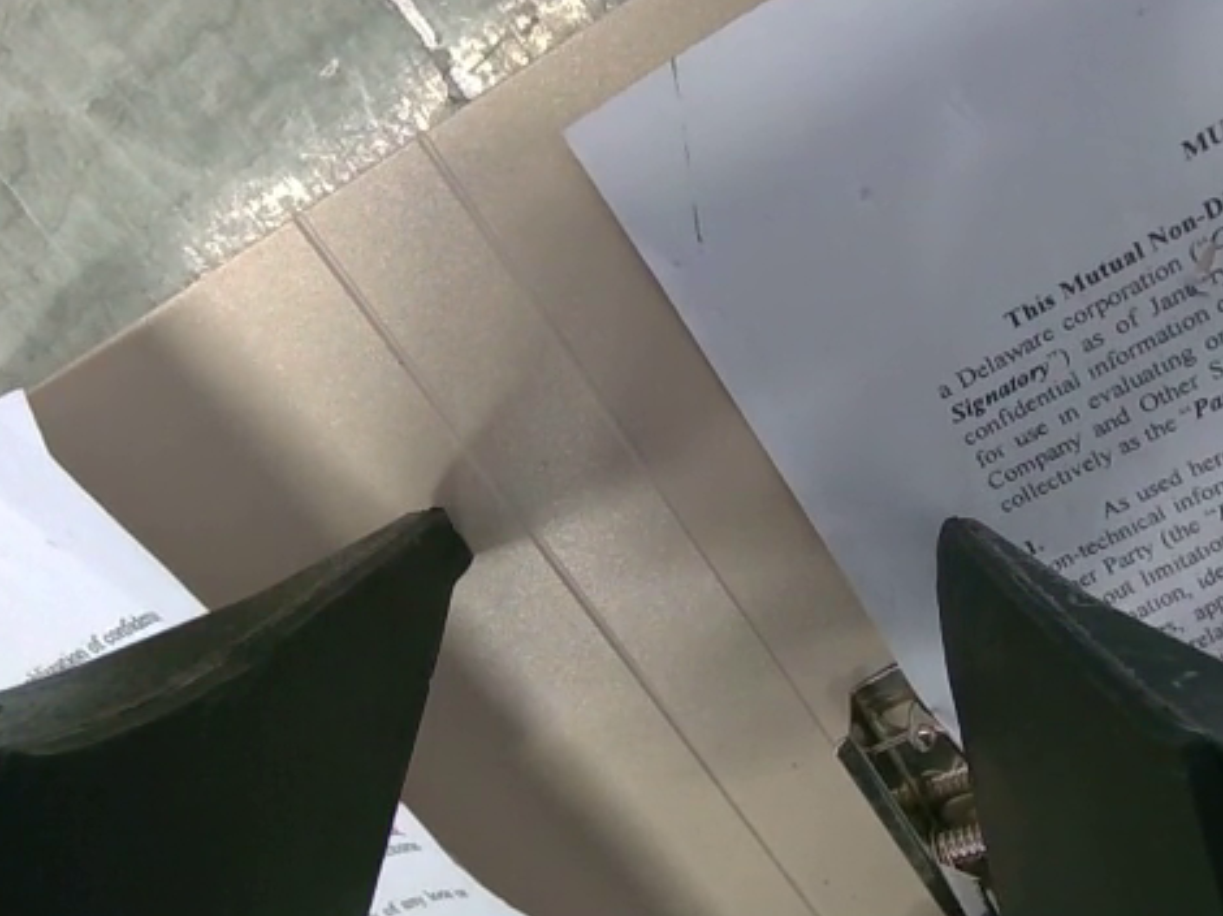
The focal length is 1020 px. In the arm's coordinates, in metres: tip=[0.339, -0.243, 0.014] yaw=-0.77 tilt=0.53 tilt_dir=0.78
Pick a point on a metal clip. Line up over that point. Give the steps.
Metal clip: pixel (914, 771)
Spot straight below the gripper: (687, 530)
Error right in the picture ≈ 0.036 m
Error up in the picture ≈ -0.043 m
Picture right, in the arm's axes = (cos(yaw), sin(yaw)) = (cos(-0.77), sin(-0.77)) = (0.718, -0.696)
Picture up, in the arm's axes = (-sin(yaw), cos(yaw)) = (0.696, 0.718)
Move = error right × picture right + error up × picture up = 0.036 × (0.718, -0.696) + (-0.043) × (0.696, 0.718) = (-0.004, -0.056) m
Goal = tip + move = (0.339, -0.243) + (-0.004, -0.056) = (0.335, -0.299) m
Distance to move = √((-0.004)² + (-0.056)²) = 0.056 m
Already lined up (within 0.02 m)? 0.056 ≥ 0.02, so no
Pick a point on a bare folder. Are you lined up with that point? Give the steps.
Bare folder: pixel (552, 565)
Spot straight below the gripper: (687, 530)
Error right in the picture ≈ -0.021 m
Error up in the picture ≈ -0.006 m
Picture right, in the arm's axes = (cos(yaw), sin(yaw)) = (cos(-0.77), sin(-0.77)) = (0.718, -0.696)
Picture up, in the arm's axes = (-sin(yaw), cos(yaw)) = (0.696, 0.718)
Move = error right × picture right + error up × picture up = -0.021 × (0.718, -0.696) + (-0.006) × (0.696, 0.718) = (-0.019, 0.010) m
Goal = tip + move = (0.339, -0.243) + (-0.019, 0.010) = (0.320, -0.233) m
Distance to move = √((-0.019)² + 0.010²) = 0.021 m
Lined up (within 0.02 m)? 0.021 ≥ 0.02, so no
